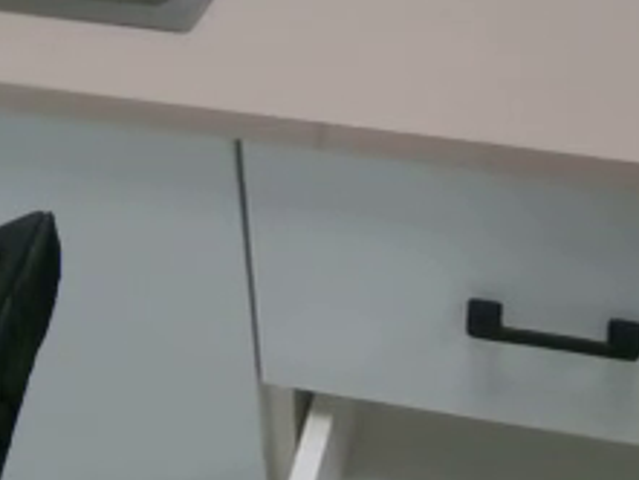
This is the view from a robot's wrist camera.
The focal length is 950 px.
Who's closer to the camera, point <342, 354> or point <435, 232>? Point <435, 232> is the nearer one.
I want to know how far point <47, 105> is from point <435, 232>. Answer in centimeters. roughly 21.8 centimetres
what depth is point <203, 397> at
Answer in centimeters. The camera is 67.3 centimetres from point <203, 397>.
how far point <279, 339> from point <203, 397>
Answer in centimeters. About 9.1 centimetres.
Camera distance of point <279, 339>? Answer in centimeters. The camera is 61.8 centimetres from point <279, 339>.
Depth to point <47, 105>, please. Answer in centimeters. I'd say 51.4 centimetres.
